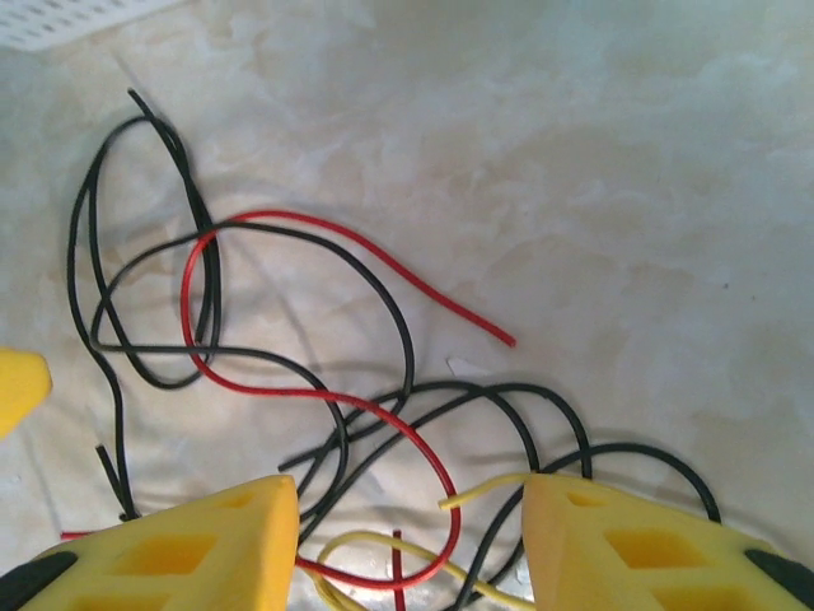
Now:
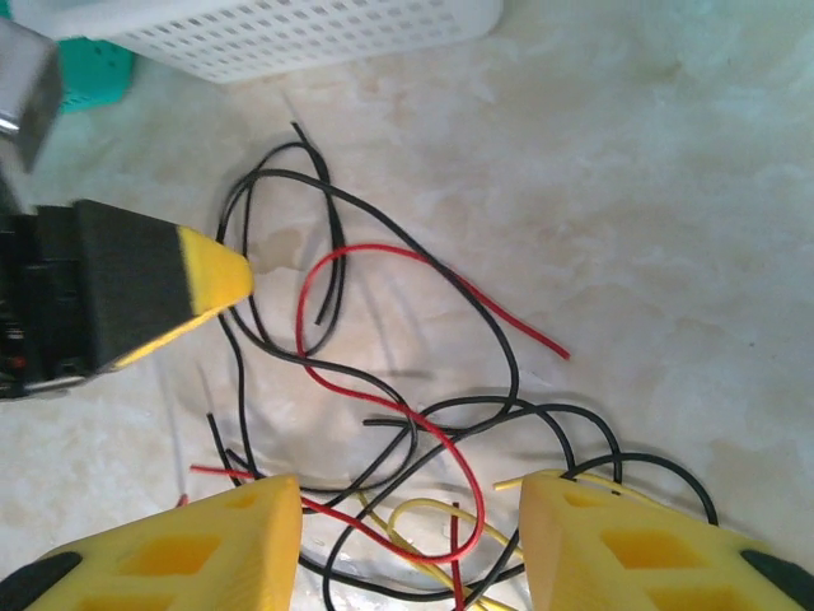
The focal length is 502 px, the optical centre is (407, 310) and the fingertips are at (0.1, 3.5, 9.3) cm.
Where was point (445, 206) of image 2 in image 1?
[333, 167]
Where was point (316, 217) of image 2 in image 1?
[179, 205]
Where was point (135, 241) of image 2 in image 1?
out of view
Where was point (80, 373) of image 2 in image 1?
out of view
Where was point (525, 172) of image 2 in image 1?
[424, 109]
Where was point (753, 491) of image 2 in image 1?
[750, 468]
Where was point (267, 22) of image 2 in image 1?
out of view
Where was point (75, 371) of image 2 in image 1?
out of view
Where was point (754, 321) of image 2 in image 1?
[725, 256]
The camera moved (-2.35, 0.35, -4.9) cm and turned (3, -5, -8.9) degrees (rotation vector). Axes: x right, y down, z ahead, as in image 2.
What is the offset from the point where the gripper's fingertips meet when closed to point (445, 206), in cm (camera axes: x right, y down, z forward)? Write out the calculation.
In image 1: (333, 167)
Lens distortion: small
Without the rotation = (333, 167) rotated by (-3, 5, 8.9) degrees = (398, 190)
Parallax in x = 398 − 445 = -47 px
Pixels from centre = 398 − 407 = -9 px
Depth = (focal length × move right − pixels from centre × move ahead) ÷ parallax = (502 × (-2.35) − (-9) × (-4.9)) ÷ (-47) = (-1179.7 − 44.1) ÷ (-47) = -1223.8 ÷ (-47) = 26.0 cm
Right of the camera = (x − centre x) × depth ÷ focal length = (445 − 407) × 26.0 ÷ 502 = 2.0 cm
Down from the camera = (y − centre y) × depth ÷ focal length = (206 − 310) × 26.0 ÷ 502 = -5.4 cm
Offset = (right, down, depth) − fingertips = (2.0, -5.4, 26.0) − (0.1, 3.5, 9.3) = (1.9, -8.9, 16.7) cm
Is that point where the fingertips would close? no
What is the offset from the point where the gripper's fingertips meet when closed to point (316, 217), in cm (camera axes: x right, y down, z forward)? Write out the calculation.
In image 1: (179, 205)
Lens distortion: small
Without the rotation = (179, 205) rotated by (-3, 5, 8.9) degrees = (248, 206)
Parallax in x = 248 − 316 = -68 px
Pixels from centre = 248 − 407 = -159 px
Depth = (focal length × move right − pixels from centre × move ahead) ÷ parallax = (502 × (-2.35) − (-159) × (-4.9)) ÷ (-68) = (-1179.7 − 779.1) ÷ (-68) = -1958.8 ÷ (-68) = 28.8 cm
Right of the camera = (x − centre x) × depth ÷ focal length = (316 − 407) × 28.8 ÷ 502 = -5.2 cm
Down from the camera = (y − centre y) × depth ÷ focal length = (217 − 310) × 28.8 ÷ 502 = -5.3 cm
Offset = (right, down, depth) − fingertips = (-5.2, -5.3, 28.8) − (0.1, 3.5, 9.3) = (-5.3, -8.8, 19.5) cm
Is that point where the fingertips would close? no
